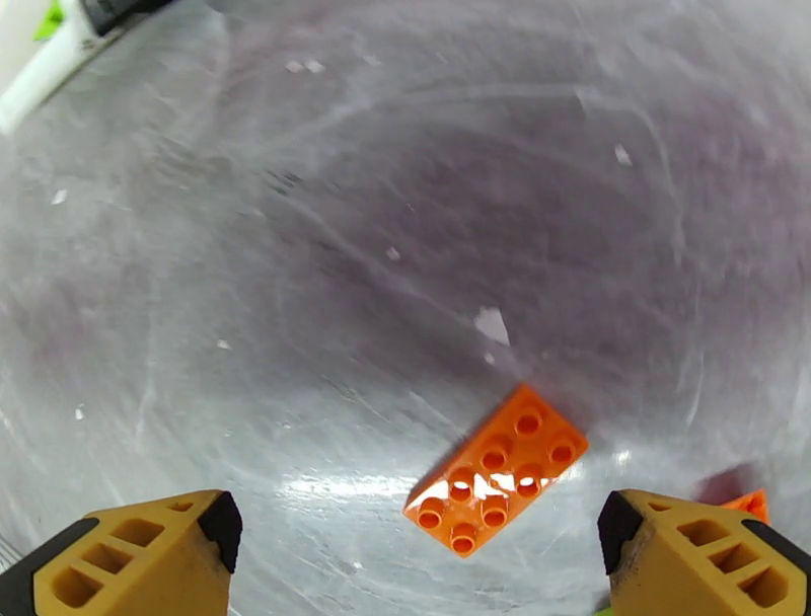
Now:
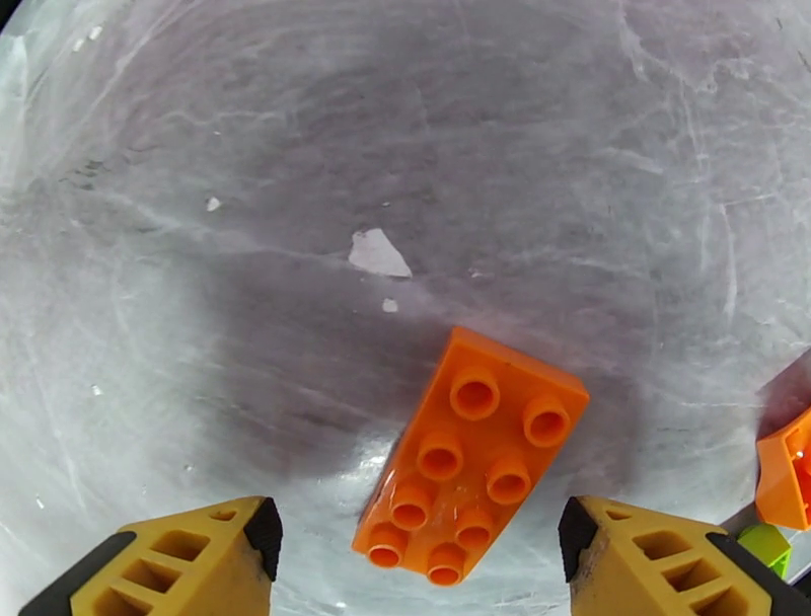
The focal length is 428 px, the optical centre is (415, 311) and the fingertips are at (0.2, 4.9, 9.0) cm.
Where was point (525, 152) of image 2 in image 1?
[595, 292]
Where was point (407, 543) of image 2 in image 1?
[445, 514]
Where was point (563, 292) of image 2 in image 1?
[591, 380]
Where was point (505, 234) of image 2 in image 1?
[569, 336]
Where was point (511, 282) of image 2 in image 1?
[563, 365]
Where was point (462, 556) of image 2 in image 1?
[476, 535]
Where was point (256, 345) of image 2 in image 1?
[391, 356]
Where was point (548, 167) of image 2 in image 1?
[606, 304]
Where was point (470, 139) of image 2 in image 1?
[567, 274]
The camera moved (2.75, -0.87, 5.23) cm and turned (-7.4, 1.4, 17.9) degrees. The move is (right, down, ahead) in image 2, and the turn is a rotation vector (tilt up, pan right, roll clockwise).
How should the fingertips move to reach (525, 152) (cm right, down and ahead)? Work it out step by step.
In image 1: (595, 292)
Lens distortion: too large to triangulate
Estimated depth ≈ 7.9 cm
Right of the camera ≈ 2.2 cm
Down from the camera ≈ -3.2 cm
Offset = (right, down, depth) - fingertips = (2.2, -3.2, 7.9) - (0.2, 4.9, 9.0) = (2.0, -8.1, -1.1) cm
Between the fingers? no
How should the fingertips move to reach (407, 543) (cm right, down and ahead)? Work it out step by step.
In image 1: (445, 514)
Lens distortion: small
Corrected for the turn = (445, 514) rotated by (7.4, -1.4, -17.9) degrees = (483, 434)
Shift in y = 434 - 543 = -109 px
Pixels from centre = 434 - 311 = 123 px
Depth = (focal length * move down - pixels from centre * move ahead) / shift = (428 * (-0.87) - 123 * 5.23) / (-109) = (-372.36 - 643.29) / (-109) = -1015.65 / (-109) = 9.3 cm
Right of the camera ≈ -0.2 cm
Down from the camera ≈ 5.7 cm
Offset = (right, down, depth) - fingertips = (-0.2, 5.7, 9.3) - (0.2, 4.9, 9.0) = (-0.4, 0.8, 0.3) cm
Between the fingers? yes
